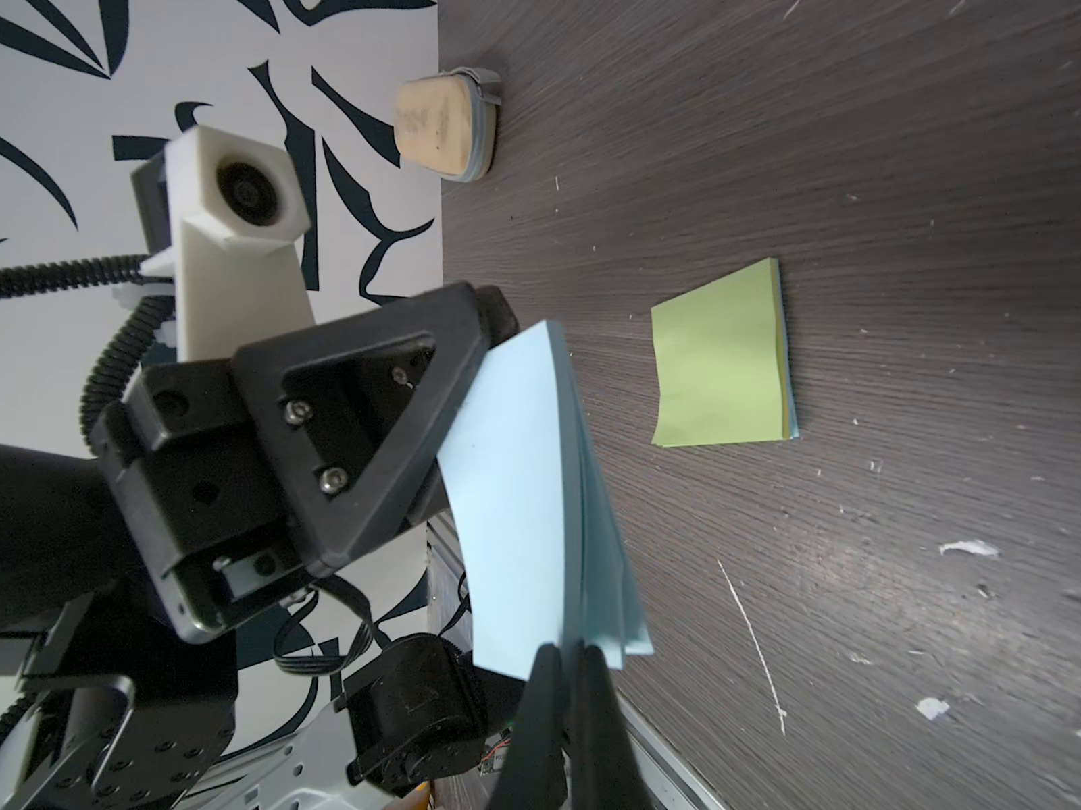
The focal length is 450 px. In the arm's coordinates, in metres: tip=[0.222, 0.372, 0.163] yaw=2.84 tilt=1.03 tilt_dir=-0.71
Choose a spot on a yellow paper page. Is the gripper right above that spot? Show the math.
Yellow paper page: at (723, 403)
Where the gripper would land: (647, 638)
Gap right in the image ≈ -0.073 m, after correcting for the viewing angle (in raw pixels, the point is right of the landing spot)
Gap up in the image ≈ 0.039 m
Image right, in the arm's axes = (cos(yaw), sin(yaw)) = (cos(2.84), sin(2.84)) = (-0.955, 0.297)
Image up, in the arm's axes = (-sin(yaw), cos(yaw)) = (-0.297, -0.955)
Move = gap right × image right + gap up × image up = -0.073 × (-0.955, 0.297) + 0.039 × (-0.297, -0.955) = (0.058, -0.059) m
Target = tip + move = (0.222, 0.372) + (0.058, -0.059) = (0.280, 0.313) m
Length of the move = √(0.058² + (-0.059)²) = 0.083 m
Lined up (within 0.02 m)? 0.083 ≥ 0.02, so no
